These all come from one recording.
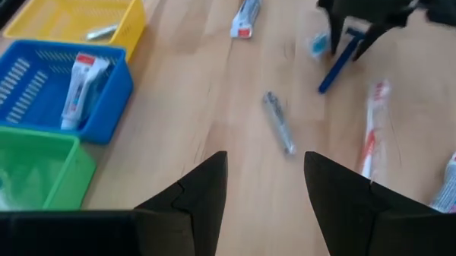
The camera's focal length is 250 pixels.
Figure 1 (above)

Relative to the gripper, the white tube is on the left.
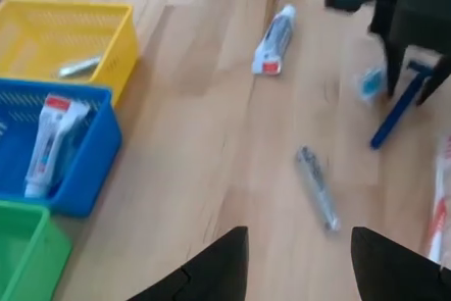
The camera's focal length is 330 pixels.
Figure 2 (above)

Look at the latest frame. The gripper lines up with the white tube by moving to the left.
